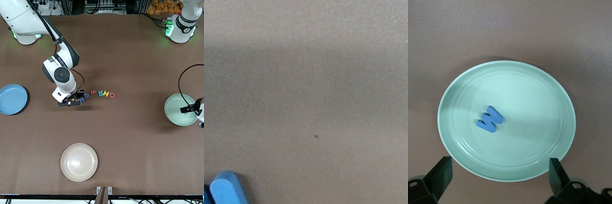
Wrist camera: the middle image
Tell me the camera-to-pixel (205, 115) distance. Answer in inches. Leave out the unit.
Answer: 5.6
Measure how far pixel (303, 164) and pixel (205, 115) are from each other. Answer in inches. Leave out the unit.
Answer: 1.6
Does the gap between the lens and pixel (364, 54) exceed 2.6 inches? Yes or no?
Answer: Yes.
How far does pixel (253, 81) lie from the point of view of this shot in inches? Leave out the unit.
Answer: 5.5
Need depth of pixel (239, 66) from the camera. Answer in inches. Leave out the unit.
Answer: 5.4
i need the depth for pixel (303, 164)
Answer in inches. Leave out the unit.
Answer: 5.6
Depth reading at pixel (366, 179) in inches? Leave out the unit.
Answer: 5.6
